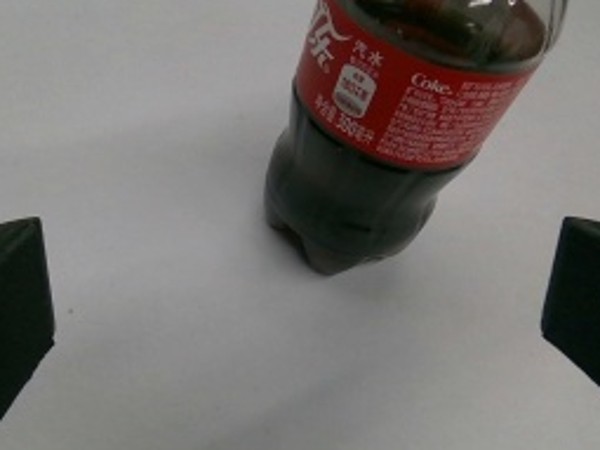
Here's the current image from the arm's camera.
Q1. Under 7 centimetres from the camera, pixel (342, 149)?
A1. No

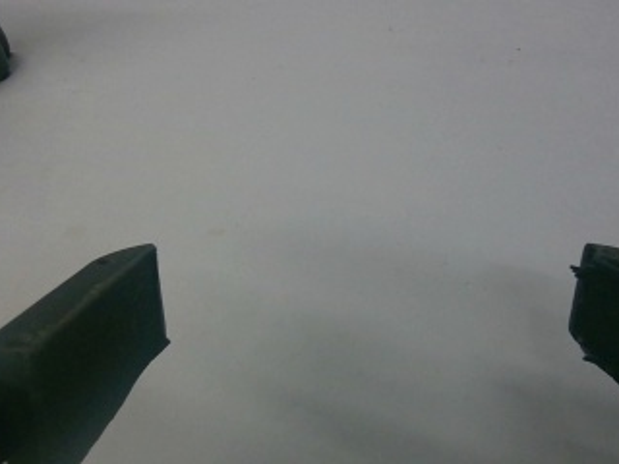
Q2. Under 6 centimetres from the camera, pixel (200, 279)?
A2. No

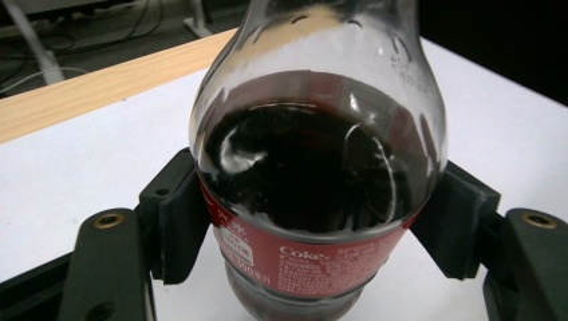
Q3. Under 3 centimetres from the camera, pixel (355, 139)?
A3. No

